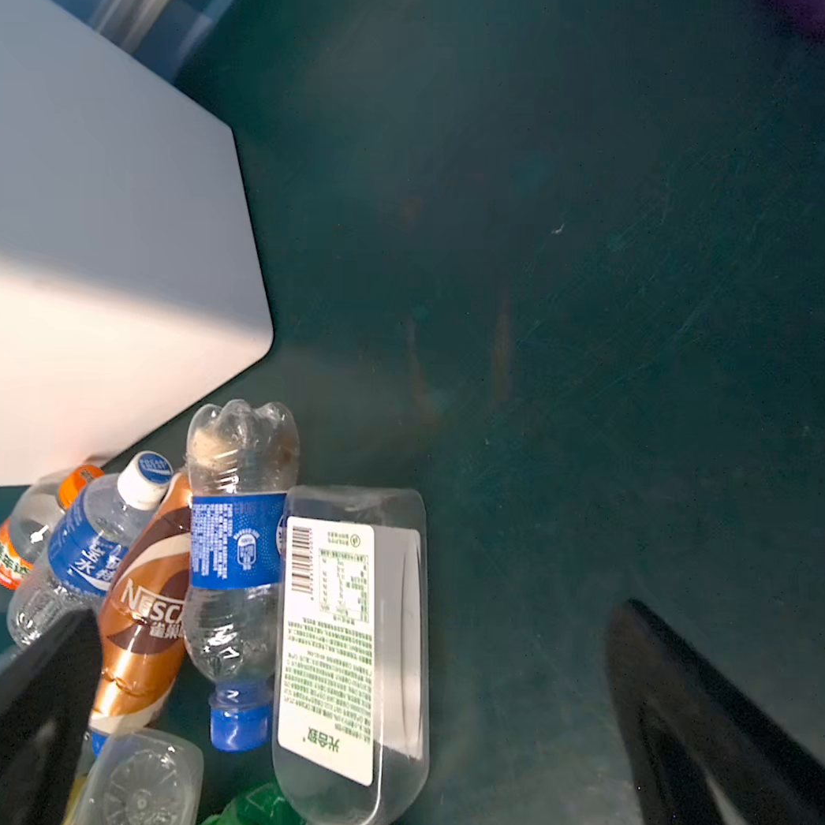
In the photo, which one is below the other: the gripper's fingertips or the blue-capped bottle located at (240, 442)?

the gripper's fingertips

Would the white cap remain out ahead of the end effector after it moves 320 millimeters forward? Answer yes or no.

no

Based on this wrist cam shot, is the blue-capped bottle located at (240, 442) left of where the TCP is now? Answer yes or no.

yes

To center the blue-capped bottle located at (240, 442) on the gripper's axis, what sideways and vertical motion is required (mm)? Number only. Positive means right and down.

(-47, 85)

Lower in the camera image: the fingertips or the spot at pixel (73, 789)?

the spot at pixel (73, 789)

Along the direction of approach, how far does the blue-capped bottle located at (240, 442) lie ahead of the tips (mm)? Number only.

166

